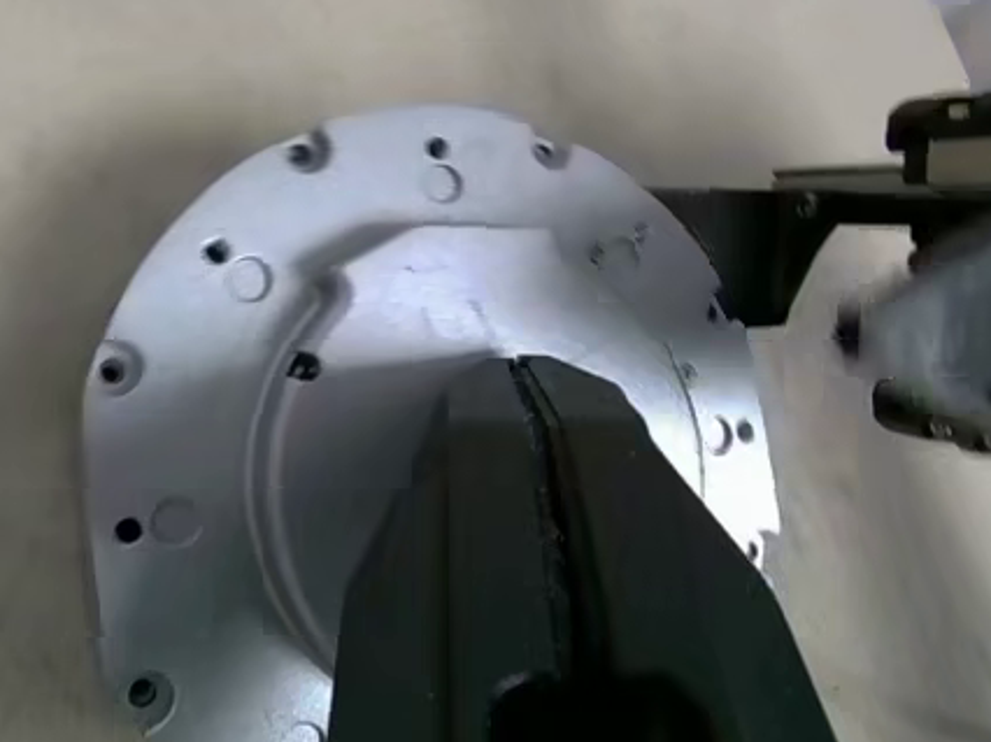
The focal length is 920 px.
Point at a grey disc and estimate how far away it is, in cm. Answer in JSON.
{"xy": [403, 245], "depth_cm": 11.3}
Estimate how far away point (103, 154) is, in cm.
14.4
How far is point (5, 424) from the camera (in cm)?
12.3
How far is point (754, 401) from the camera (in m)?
0.136
